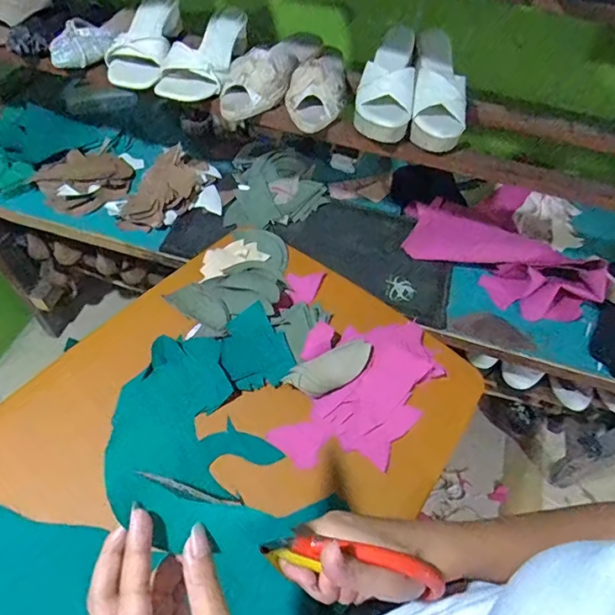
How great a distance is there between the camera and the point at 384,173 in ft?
3.46

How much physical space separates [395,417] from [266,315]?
0.23 meters

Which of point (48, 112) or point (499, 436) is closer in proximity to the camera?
point (48, 112)

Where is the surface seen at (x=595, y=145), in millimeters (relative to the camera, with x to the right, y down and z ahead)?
(504, -283, 823)

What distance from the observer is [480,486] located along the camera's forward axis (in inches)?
53.43

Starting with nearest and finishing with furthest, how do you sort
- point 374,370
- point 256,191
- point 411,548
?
point 411,548 < point 374,370 < point 256,191

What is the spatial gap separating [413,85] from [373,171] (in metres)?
0.32

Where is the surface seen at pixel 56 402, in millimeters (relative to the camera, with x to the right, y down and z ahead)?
(-341, 130, 639)

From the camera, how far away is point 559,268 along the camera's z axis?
0.84 m

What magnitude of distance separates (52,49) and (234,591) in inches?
33.11

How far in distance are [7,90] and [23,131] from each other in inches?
5.33

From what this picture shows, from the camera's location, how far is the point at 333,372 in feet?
2.06

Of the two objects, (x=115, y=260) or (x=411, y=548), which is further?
(x=115, y=260)

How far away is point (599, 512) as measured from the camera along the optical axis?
36.7 centimetres

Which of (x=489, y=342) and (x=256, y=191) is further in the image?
(x=256, y=191)

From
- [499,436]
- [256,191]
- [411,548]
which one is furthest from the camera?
[499,436]

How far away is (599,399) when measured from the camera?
103.5 cm

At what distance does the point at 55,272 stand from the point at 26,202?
404mm

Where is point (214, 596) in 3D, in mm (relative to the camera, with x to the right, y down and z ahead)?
(-49, 154, 250)

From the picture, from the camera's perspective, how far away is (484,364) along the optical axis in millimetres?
997

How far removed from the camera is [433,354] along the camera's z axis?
27.31 inches

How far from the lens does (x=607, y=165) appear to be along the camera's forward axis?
35.34 inches

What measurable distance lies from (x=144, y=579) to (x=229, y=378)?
1.283ft
